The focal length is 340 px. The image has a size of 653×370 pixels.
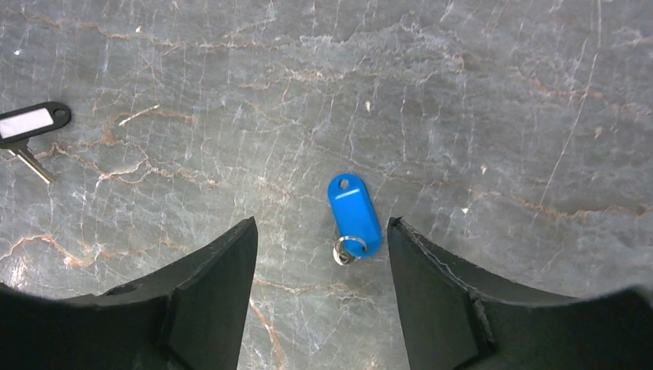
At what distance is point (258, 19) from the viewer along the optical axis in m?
0.214

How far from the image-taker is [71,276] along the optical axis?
0.239 metres

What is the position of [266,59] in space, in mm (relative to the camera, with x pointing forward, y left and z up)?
(212, 37, 78)

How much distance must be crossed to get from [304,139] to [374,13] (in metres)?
0.083

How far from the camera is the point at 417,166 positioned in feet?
0.626

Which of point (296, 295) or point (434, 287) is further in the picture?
point (296, 295)

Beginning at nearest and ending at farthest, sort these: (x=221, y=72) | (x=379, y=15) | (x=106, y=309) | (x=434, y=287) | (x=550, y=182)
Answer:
(x=106, y=309), (x=434, y=287), (x=550, y=182), (x=379, y=15), (x=221, y=72)

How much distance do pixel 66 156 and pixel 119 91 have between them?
0.204ft

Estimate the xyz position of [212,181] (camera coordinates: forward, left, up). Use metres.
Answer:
(0.217, 0.073, 0.002)

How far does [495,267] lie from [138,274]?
22.2 centimetres

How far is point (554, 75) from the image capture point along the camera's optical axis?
0.178 meters

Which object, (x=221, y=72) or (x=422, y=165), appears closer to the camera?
(x=422, y=165)

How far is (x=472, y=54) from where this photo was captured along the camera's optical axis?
0.187 meters

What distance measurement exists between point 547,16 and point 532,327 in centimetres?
19.3

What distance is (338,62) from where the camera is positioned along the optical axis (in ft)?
0.663

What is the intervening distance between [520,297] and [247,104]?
0.187 metres

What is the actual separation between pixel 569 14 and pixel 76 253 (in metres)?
0.339

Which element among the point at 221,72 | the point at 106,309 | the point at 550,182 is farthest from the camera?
the point at 221,72

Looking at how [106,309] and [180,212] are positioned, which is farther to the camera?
[180,212]

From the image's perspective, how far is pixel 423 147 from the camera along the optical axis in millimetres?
191

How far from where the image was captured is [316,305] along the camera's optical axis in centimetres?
20.1

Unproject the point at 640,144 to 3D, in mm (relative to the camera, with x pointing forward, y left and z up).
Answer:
(169, -156, 20)

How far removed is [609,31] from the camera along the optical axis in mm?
173
